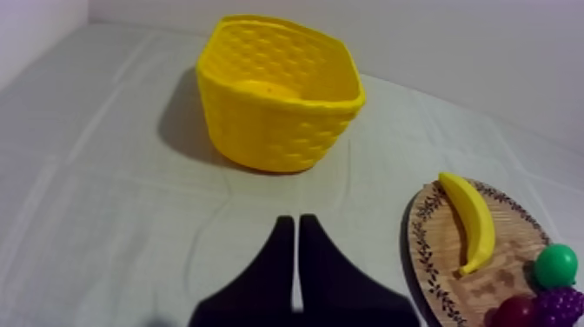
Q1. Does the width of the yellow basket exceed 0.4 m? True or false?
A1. False

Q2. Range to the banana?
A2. About 0.414 m

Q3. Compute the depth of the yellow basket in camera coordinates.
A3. About 0.336 m

